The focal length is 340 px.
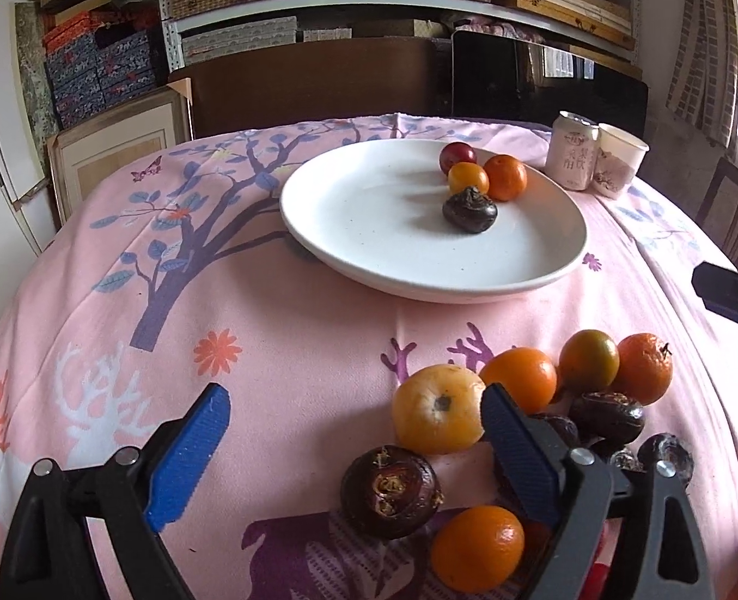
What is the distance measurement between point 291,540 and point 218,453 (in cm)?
5.7

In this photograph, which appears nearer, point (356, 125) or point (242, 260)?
point (242, 260)

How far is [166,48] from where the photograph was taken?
28.37 inches

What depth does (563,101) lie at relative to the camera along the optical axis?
0.94 meters

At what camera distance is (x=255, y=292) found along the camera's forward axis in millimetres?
220

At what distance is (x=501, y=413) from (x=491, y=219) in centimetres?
19.8

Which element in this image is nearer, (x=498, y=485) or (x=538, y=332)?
(x=498, y=485)

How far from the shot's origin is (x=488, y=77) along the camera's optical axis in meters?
0.87

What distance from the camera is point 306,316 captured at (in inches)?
8.09

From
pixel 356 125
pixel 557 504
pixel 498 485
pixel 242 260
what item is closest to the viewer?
pixel 557 504

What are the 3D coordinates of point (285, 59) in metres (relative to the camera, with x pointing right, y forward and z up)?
(-0.258, 0.843, 0.765)

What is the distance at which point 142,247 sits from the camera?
26.4 cm

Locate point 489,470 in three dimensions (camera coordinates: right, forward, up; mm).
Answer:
(58, 138, -81)

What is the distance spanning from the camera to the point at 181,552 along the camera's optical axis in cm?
10.3

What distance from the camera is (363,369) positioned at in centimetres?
17.9

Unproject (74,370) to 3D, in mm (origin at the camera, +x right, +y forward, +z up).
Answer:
(-204, 162, -50)

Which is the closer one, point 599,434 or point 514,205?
point 599,434

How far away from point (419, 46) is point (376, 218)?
3.181ft

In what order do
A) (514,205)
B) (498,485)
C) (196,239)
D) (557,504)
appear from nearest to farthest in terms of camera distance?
1. (557,504)
2. (498,485)
3. (196,239)
4. (514,205)

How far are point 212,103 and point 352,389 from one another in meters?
1.11

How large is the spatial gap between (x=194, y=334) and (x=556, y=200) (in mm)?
321

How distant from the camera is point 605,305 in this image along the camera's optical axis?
21.1 cm

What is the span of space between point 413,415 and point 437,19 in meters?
1.36
